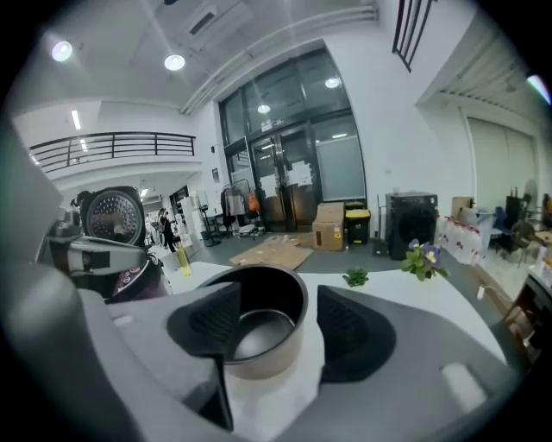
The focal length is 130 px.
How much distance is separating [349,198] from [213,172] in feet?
12.790

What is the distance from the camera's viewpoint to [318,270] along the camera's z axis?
1636 millimetres

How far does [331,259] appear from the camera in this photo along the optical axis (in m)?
1.837

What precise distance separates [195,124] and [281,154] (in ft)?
12.165

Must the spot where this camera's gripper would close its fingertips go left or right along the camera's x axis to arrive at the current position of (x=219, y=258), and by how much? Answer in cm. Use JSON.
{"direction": "left", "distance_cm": 120.7}

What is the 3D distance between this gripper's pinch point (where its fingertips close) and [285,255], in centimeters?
219.3

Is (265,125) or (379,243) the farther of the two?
(265,125)

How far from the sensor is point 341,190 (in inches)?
101.28

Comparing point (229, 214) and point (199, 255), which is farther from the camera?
point (229, 214)

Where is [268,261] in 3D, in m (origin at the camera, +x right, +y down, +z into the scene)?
(-0.152, 0.651, 2.115)

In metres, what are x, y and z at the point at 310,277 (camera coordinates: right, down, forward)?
(0.122, 0.209, 0.461)

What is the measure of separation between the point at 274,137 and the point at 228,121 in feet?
6.504

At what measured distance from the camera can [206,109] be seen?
319.3 centimetres

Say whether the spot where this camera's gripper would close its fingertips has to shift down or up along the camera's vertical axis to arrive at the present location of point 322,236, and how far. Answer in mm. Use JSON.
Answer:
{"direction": "down", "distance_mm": 178}

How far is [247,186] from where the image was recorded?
342.9 cm

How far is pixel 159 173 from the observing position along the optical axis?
2.972 metres

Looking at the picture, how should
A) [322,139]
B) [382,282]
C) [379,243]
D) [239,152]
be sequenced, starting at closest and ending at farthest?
1. [382,282]
2. [379,243]
3. [322,139]
4. [239,152]

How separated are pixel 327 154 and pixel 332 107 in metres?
1.033

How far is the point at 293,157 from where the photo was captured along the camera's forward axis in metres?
2.812

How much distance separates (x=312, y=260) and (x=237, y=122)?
4254 millimetres

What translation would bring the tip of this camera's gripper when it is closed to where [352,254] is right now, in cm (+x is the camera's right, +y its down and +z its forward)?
(117.7, 44.9, 173.8)

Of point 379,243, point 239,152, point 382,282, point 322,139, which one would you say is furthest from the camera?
point 239,152

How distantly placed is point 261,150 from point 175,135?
10.303 ft

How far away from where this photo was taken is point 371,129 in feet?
5.583

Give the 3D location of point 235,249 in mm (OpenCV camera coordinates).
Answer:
(-990, 622, 2894)

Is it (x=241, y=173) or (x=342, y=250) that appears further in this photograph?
(x=241, y=173)

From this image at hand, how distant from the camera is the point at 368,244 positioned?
1.978 meters
